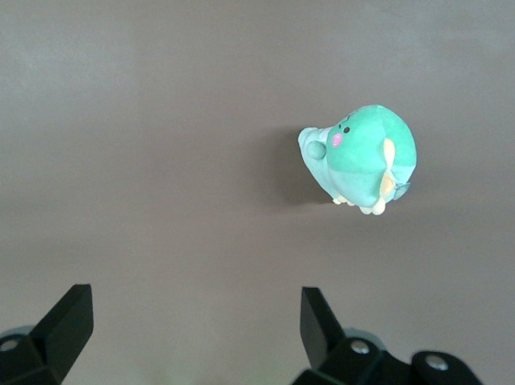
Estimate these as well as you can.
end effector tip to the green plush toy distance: 306 mm
